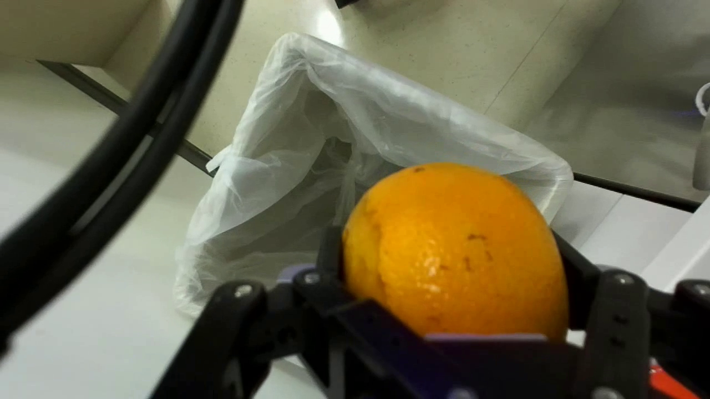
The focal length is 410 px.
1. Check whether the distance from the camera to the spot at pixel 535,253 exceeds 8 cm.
Yes
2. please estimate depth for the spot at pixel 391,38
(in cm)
115.4 cm
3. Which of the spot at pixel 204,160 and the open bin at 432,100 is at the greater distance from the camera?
The spot at pixel 204,160
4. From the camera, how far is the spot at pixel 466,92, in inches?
46.1 in
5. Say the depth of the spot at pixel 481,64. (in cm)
115.7 cm
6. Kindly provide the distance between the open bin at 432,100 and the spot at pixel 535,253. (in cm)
41.5 cm
